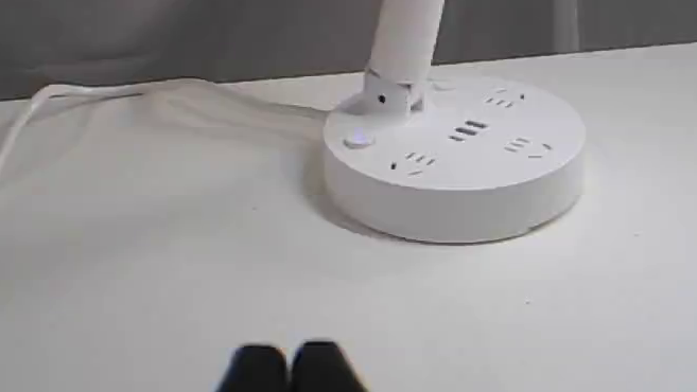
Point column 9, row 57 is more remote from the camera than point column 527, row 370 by 0.923 m.
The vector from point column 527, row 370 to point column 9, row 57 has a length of 1.113 m.
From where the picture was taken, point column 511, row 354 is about 0.421 m away.
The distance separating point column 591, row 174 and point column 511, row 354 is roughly 0.165 m.
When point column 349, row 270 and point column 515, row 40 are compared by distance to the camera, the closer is point column 349, row 270.
